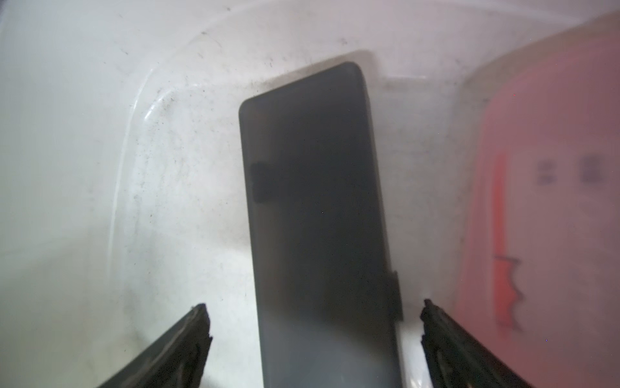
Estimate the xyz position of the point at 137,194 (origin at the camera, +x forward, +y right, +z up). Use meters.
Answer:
(0.184, -0.147, -0.001)

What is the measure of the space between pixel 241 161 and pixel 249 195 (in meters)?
0.033

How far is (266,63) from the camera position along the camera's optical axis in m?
0.135

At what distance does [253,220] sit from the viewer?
4.67 inches

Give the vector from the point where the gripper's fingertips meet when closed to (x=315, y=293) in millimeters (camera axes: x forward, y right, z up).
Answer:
(8, 2, 6)

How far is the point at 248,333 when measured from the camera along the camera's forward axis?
0.142 meters

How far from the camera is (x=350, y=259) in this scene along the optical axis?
0.097 meters

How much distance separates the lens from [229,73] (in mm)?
146

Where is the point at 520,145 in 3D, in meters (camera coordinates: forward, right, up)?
(0.090, 0.087, 0.019)

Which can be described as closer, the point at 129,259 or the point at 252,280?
the point at 252,280

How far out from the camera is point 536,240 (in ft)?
0.289

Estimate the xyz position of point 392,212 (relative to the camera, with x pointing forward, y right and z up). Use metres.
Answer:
(0.110, 0.042, -0.009)

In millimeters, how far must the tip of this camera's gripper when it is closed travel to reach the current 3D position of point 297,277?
18

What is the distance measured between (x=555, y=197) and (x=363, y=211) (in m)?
0.075

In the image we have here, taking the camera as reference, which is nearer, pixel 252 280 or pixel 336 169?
pixel 336 169

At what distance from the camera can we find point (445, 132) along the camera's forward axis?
102mm

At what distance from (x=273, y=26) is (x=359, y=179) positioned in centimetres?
10.6

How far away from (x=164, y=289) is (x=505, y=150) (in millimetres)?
231

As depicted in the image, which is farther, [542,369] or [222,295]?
[222,295]

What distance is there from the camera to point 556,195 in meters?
0.086

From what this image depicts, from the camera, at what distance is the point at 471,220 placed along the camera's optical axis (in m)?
0.097

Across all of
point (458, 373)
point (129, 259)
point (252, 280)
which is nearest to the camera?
point (458, 373)

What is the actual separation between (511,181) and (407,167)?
0.041m

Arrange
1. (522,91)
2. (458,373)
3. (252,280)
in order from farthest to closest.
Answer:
(252,280)
(522,91)
(458,373)

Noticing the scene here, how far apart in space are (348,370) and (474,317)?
6.0 centimetres

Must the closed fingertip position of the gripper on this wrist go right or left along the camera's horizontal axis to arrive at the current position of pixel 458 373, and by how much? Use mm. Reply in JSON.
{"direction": "right", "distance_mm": 45}

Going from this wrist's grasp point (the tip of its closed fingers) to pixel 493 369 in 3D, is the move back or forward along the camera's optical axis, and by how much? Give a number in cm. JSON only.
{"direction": "back", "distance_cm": 3.5}
